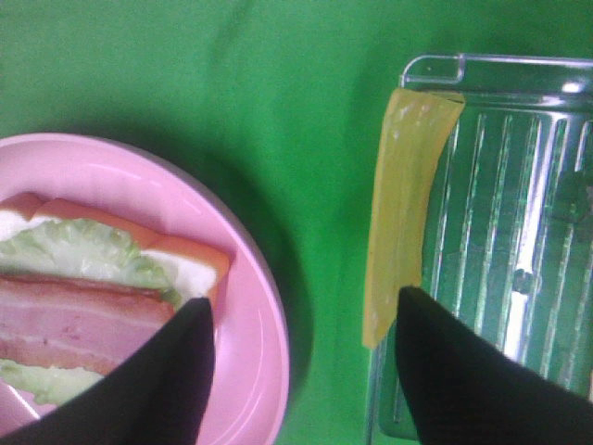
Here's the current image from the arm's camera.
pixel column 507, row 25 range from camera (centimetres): 21.0
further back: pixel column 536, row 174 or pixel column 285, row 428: pixel column 285, row 428
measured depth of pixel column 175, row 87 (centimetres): 23.9
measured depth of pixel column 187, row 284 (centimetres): 23.1
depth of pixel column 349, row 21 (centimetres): 22.0
